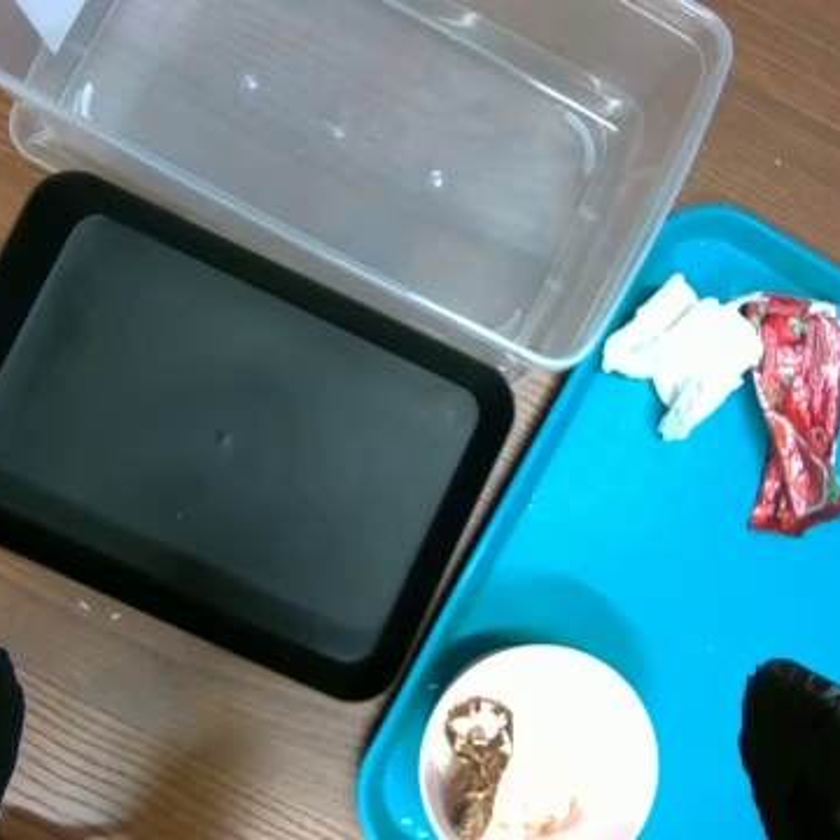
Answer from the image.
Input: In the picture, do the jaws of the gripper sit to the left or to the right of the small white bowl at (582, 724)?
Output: Left
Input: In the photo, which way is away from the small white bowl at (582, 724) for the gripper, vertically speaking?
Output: Up
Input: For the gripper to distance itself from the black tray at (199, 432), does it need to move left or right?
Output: Right
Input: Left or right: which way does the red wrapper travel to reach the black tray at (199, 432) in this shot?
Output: Left
